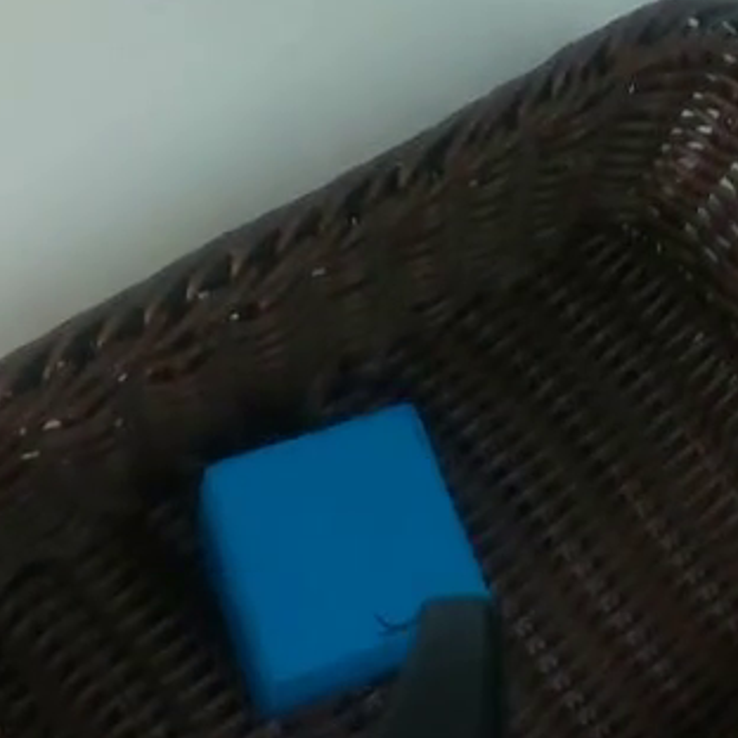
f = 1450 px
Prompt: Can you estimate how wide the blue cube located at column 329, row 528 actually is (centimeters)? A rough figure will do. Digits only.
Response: 5

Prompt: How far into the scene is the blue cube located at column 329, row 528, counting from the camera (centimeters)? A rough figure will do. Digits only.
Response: 31

